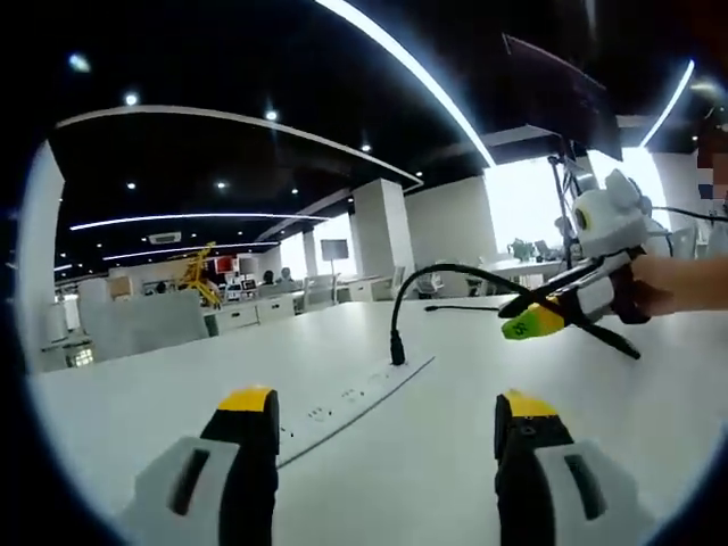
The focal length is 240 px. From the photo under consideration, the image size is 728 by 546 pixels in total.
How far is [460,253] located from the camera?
4.784m

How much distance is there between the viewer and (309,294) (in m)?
2.399

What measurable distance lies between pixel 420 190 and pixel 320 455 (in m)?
5.569

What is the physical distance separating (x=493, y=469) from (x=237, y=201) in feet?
17.507

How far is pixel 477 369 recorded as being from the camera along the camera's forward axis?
0.786 ft

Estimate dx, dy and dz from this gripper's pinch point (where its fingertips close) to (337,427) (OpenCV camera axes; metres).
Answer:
(-0.034, 0.070, 0.043)

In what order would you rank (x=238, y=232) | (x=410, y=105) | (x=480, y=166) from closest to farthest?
(x=410, y=105) → (x=480, y=166) → (x=238, y=232)

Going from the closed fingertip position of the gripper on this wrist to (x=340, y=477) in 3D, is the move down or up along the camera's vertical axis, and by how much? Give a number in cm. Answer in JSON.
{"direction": "down", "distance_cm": 7.3}

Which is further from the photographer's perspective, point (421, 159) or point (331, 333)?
point (421, 159)

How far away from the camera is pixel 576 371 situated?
166 millimetres

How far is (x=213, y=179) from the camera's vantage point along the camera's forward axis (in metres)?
3.004

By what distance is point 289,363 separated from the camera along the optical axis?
339 millimetres

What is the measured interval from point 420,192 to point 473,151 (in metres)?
1.704

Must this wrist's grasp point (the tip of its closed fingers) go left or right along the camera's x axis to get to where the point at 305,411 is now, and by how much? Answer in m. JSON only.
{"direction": "left", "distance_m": 0.071}

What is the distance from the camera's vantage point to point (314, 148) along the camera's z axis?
3096 millimetres

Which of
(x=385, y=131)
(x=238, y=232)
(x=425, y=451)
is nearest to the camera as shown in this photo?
(x=425, y=451)

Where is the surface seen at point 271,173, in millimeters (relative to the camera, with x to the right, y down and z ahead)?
(-1894, -1804, 3498)

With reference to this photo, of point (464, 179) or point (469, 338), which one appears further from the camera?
point (464, 179)

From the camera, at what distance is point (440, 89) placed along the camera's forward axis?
1.740m

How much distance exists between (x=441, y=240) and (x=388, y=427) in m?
5.114

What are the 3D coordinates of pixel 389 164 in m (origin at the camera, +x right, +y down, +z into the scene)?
(0.124, -1.990, 3.831)

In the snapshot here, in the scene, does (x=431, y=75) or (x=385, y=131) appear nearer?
(x=431, y=75)

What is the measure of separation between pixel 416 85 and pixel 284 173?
103.69 inches

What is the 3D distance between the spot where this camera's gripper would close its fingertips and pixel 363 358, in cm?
21.9

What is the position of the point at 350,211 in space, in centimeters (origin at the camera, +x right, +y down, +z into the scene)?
(-82.2, -178.4, 607.2)

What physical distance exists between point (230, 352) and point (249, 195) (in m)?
4.666

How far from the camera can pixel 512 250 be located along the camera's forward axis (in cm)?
296.6
